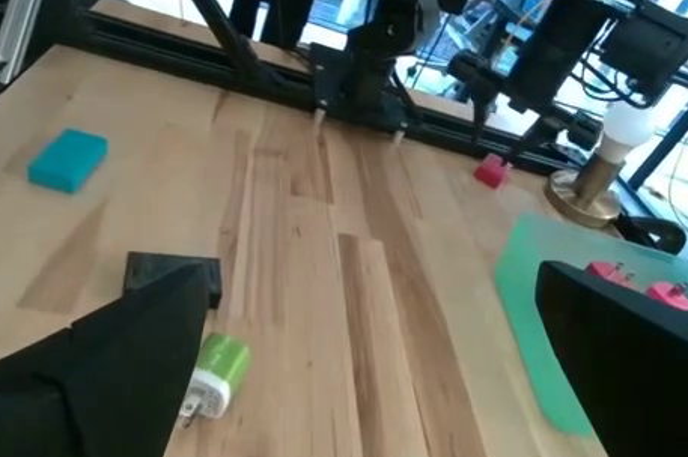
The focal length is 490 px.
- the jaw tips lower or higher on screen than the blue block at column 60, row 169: lower
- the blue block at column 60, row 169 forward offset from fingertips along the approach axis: 25.5 centimetres
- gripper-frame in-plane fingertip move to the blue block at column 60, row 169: left by 22.0 centimetres / down by 5.3 centimetres
